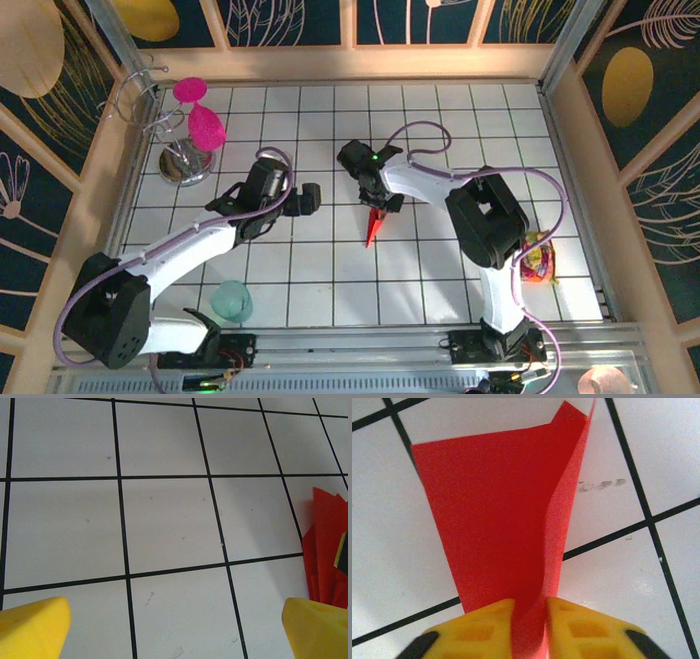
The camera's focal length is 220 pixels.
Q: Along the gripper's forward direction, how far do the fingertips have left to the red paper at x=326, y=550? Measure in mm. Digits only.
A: 138
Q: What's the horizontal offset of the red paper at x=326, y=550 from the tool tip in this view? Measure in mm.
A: right 171
